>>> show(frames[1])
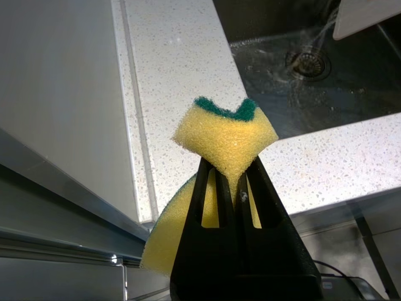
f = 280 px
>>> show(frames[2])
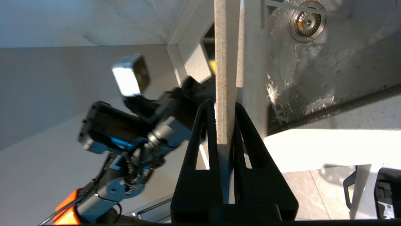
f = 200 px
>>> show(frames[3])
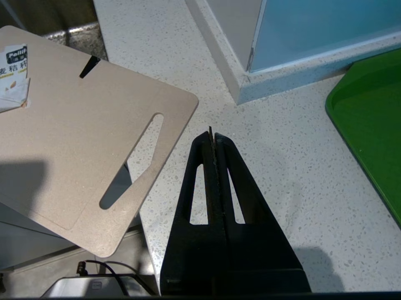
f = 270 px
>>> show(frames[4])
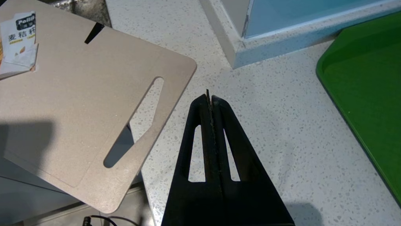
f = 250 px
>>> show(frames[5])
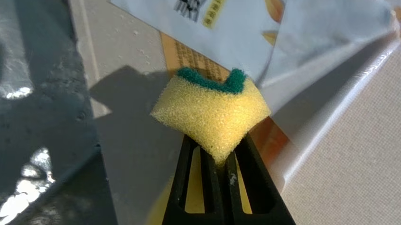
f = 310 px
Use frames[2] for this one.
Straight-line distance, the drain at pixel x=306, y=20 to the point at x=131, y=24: 0.604 metres.
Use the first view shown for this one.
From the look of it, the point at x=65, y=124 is 0.158 metres from the camera.
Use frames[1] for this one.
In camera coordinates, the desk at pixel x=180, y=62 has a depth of 0.429 metres.
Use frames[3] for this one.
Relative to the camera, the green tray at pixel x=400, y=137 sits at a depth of 0.359 metres.
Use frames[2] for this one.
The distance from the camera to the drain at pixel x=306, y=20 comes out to 0.610 metres.
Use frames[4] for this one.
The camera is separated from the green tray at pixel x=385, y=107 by 0.355 metres.
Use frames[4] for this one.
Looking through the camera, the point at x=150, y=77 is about 0.372 metres away.
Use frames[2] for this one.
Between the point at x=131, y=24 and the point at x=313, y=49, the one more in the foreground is the point at x=313, y=49.
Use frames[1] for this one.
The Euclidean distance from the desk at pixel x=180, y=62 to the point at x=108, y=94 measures 0.181 metres.
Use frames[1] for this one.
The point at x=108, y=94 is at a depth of 0.279 metres.
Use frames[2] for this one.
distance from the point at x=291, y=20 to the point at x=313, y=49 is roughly 0.128 metres
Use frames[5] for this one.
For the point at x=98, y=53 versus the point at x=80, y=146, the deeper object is the point at x=80, y=146.
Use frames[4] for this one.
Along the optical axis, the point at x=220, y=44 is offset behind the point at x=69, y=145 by 0.068 metres.
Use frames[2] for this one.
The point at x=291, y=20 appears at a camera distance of 0.654 metres.
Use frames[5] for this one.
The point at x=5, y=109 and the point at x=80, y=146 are 0.100 metres apart.
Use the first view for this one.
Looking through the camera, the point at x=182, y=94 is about 0.402 metres away.
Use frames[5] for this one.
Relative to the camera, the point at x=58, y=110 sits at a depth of 0.396 metres.
